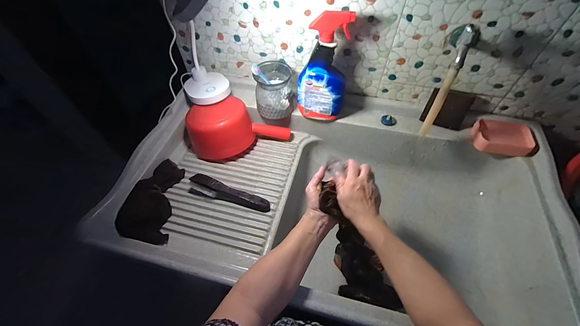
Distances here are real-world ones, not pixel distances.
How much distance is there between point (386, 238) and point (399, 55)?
0.445 m

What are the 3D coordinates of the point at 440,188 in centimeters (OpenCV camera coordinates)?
(44.9, 7.5, 78.7)

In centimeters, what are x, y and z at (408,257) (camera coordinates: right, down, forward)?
(19.5, 15.5, 43.2)

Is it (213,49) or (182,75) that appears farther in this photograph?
(182,75)

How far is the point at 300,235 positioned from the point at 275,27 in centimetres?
51.1

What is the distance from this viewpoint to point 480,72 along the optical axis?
2.047ft

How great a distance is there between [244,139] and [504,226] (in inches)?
28.22

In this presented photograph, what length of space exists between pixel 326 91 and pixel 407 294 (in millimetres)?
476

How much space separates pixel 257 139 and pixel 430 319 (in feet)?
1.926

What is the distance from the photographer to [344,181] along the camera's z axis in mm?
546

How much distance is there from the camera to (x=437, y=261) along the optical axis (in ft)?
2.327

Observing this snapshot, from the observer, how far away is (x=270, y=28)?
67.1 cm

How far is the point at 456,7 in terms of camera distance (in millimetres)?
533

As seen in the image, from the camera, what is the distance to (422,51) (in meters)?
0.620

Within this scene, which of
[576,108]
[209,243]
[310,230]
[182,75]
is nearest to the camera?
[310,230]

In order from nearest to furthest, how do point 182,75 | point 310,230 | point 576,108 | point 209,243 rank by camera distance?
1. point 310,230
2. point 209,243
3. point 576,108
4. point 182,75

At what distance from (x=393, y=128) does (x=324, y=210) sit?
0.356m

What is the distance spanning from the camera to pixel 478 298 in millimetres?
625

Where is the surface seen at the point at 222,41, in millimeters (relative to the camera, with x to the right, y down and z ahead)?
(-187, -339, 734)

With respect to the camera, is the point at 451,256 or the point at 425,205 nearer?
the point at 451,256

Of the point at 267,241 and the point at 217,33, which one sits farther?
the point at 217,33

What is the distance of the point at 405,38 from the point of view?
60.7 cm

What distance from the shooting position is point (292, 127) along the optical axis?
80.3cm
